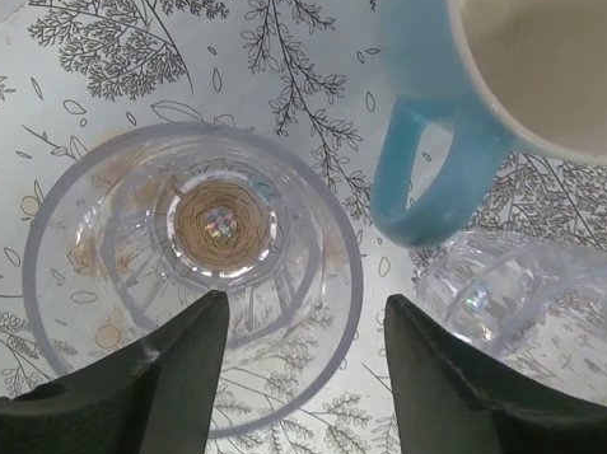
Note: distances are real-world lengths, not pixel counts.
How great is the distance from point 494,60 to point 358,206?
80mm

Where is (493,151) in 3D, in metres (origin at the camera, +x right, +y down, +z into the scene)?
(0.043, -0.017, 0.113)

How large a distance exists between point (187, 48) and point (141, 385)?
0.151m

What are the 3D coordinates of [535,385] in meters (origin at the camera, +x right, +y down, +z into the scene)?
(0.038, 0.026, 0.079)

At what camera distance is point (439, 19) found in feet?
0.339

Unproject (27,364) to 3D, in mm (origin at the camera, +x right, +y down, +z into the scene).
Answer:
(-121, 60, 215)

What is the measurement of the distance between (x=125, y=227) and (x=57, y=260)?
0.032 metres

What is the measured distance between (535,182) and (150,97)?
0.167 m

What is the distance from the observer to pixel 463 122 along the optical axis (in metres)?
0.114

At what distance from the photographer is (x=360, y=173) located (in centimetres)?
21.0

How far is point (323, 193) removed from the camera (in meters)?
0.210

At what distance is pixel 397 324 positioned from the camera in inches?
4.85

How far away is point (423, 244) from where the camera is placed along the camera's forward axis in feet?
0.414

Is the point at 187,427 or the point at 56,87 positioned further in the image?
the point at 56,87

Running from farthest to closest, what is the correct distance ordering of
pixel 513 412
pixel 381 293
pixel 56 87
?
pixel 381 293
pixel 56 87
pixel 513 412

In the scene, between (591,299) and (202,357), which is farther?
(591,299)

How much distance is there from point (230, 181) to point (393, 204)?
9.0 cm

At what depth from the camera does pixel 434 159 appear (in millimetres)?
211

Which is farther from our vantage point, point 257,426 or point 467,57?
point 257,426

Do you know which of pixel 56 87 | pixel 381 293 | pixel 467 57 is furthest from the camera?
pixel 381 293

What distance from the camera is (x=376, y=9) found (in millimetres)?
197

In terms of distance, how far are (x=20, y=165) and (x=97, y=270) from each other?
51 millimetres

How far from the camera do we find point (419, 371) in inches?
3.86
